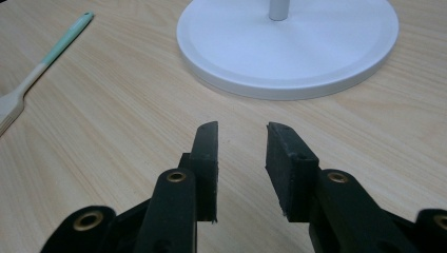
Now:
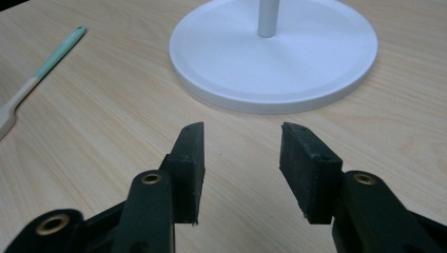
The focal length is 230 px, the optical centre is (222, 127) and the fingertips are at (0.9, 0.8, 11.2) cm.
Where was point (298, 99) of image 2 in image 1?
[311, 84]
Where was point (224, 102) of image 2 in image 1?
[232, 88]
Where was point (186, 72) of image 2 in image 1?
[193, 57]
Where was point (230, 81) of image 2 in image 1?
[239, 66]
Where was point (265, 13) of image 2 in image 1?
out of view
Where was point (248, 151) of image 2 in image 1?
[257, 138]
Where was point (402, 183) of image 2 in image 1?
[422, 174]
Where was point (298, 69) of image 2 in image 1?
[311, 53]
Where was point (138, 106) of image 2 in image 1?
[145, 92]
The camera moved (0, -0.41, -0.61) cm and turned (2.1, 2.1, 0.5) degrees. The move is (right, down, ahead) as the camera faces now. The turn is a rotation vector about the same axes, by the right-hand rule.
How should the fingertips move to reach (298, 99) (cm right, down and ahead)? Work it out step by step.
Match in image 1: (311, 84)
Lens distortion: small
With the camera's turn undone = (311, 84) rotated by (-2.1, -2.1, -0.5) degrees = (301, 92)
Disparity in y = 92 − 99 = -7 px, too small to triangulate
Estimated depth ≈ 17.9 cm
Right of the camera = (x − centre x) × depth ÷ focal length = (298 − 222) × 17.9 ÷ 230 = 5.9 cm
Down from the camera = (y − centre y) × depth ÷ focal length = (99 − 127) × 17.9 ÷ 230 = -2.2 cm
Offset = (right, down, depth) − fingertips = (5.9, -2.2, 17.9) − (0.9, 0.8, 11.2) = (5.0, -3.0, 6.7) cm
Between the fingers? no
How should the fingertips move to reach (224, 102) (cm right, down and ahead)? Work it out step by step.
Match in image 1: (232, 88)
Lens distortion: small
With the camera's turn undone = (232, 88) rotated by (-2.1, -2.1, -0.5) degrees = (223, 97)
Disparity in y = 97 − 102 = -5 px, too small to triangulate
Estimated depth ≈ 19.2 cm
Right of the camera = (x − centre x) × depth ÷ focal length = (224 − 222) × 19.2 ÷ 230 = 0.2 cm
Down from the camera = (y − centre y) × depth ÷ focal length = (102 − 127) × 19.2 ÷ 230 = -2.1 cm
Offset = (right, down, depth) − fingertips = (0.2, -2.1, 19.2) − (0.9, 0.8, 11.2) = (-0.7, -2.9, 8.0) cm
Between the fingers? no
